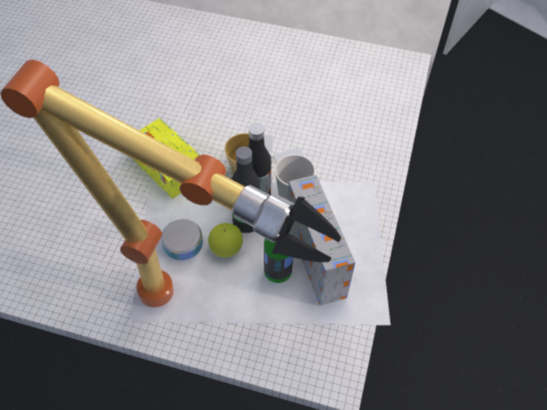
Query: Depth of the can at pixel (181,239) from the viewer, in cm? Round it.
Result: 129 centimetres
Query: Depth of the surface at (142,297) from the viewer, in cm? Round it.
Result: 122 centimetres
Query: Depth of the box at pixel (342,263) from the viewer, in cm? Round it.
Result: 114 centimetres
